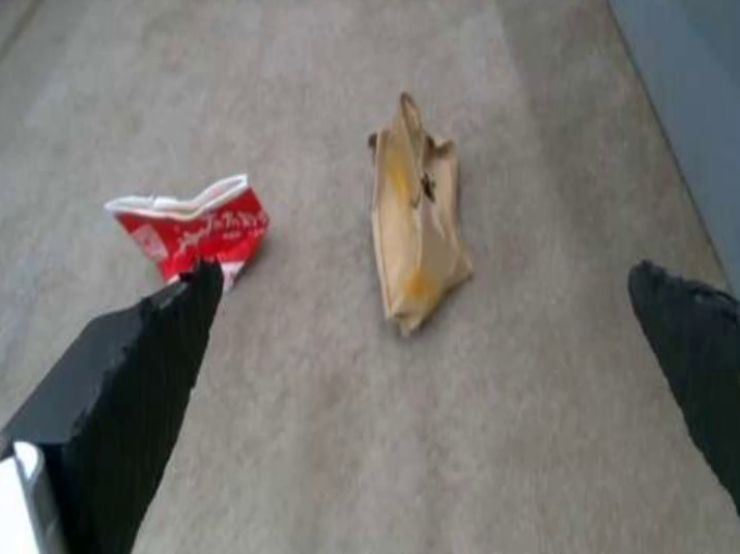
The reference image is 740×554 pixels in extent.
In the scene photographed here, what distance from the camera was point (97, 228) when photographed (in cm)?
64.8

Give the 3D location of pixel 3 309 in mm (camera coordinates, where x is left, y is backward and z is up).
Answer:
(436, -614, -29)

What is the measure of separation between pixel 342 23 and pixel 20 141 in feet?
1.77

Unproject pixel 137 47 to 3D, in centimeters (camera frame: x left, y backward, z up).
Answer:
(40.7, -89.8, 30.2)

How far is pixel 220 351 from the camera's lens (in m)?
0.49

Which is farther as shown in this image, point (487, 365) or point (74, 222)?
point (74, 222)

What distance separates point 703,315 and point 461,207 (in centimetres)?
41.2

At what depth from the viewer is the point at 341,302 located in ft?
1.58

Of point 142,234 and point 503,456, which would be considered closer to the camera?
point 503,456

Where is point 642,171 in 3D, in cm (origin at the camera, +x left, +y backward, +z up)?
(-25.4, -46.1, 7.4)

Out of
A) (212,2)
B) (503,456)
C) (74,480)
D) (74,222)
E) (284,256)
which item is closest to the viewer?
(74,480)

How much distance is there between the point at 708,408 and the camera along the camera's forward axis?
0.10 m

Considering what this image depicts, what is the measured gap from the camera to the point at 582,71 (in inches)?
21.79

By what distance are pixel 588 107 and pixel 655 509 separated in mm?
324

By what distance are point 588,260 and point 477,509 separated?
19.2 centimetres

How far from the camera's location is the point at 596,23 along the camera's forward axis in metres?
0.59

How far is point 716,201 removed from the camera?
38.5cm

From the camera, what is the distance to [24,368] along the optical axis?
0.55 metres

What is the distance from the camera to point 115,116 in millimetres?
791

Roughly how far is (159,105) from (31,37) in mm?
501

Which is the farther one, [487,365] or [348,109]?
[348,109]

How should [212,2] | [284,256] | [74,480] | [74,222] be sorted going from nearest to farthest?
[74,480] < [284,256] < [74,222] < [212,2]

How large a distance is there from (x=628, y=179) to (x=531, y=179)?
0.09 metres
